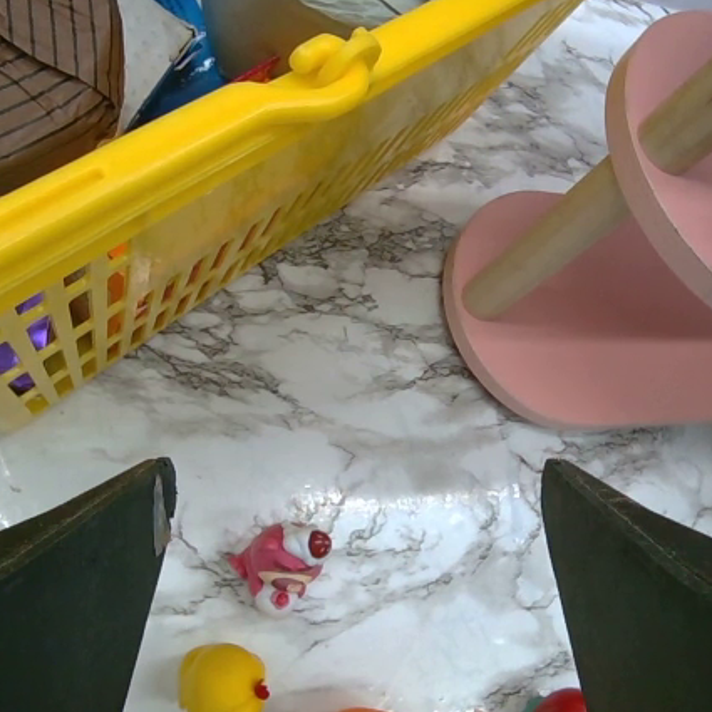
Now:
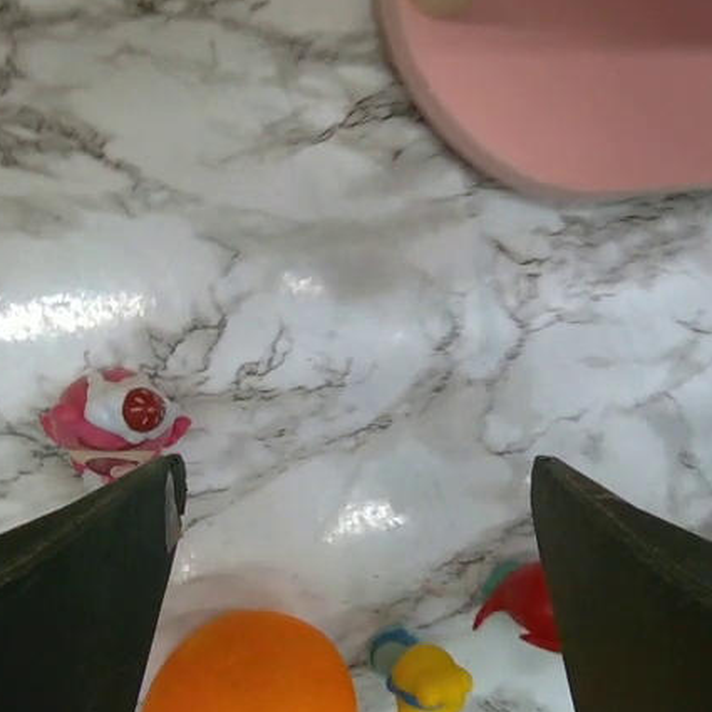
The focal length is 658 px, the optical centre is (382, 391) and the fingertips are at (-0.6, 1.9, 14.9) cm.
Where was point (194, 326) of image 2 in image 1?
[324, 502]
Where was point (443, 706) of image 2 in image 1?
out of view
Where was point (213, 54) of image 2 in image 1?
[345, 334]
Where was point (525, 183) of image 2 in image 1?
[537, 418]
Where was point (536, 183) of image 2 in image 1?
[545, 418]
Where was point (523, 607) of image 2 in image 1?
out of view
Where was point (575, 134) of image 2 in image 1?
[569, 389]
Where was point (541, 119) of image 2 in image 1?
[547, 379]
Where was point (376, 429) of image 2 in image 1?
[441, 584]
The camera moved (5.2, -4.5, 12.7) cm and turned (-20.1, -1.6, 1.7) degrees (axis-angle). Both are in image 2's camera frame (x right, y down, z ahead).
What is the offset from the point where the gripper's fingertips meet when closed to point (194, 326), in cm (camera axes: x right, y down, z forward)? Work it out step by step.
Match in image 1: (324, 502)
Lens distortion: small
Without the rotation = (324, 502) rotated by (20.1, 1.6, -1.7) degrees = (342, 270)
Disparity in x = 342 - 194 = 148 px
Pixels from centre = 342 - 382 = -40 px
Depth = (focal length · move right - pixels from centre · move ahead) / disparity = (658 · 5.2 - (-40) · 12.7) / 148 = (3421.6 - (-508)) / 148 = 3929.6 / 148 = 26.6 cm
Right of the camera = (x - centre x) · depth / focal length = (194 - 382) · 26.6 / 658 = -7.6 cm
Down from the camera = (y - centre y) · depth / focal length = (326 - 391) · 26.6 / 658 = -2.6 cm
Offset = (right, down, depth) - fingertips = (-7.6, -2.6, 26.6) - (-0.6, 1.9, 14.9) = (-7.0, -4.5, 11.7) cm
Would closing now pinch that exact spot? no
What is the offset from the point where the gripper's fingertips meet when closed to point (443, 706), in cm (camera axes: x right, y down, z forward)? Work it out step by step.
Match in image 1: out of view, so can't triangulate
Depth by eye ≈ 24.8 cm
Right of the camera = (x - centre x) · depth / focal length = (443 - 382) · 24.8 / 658 = 2.3 cm
Down from the camera = (y - centre y) · depth / focal length = (706 - 391) · 24.8 / 658 = 11.9 cm
Offset = (right, down, depth) - fingertips = (2.3, 11.9, 24.8) - (-0.6, 1.9, 14.9) = (2.9, 10.0, 9.9) cm
Would closing now pinch that exact spot? no
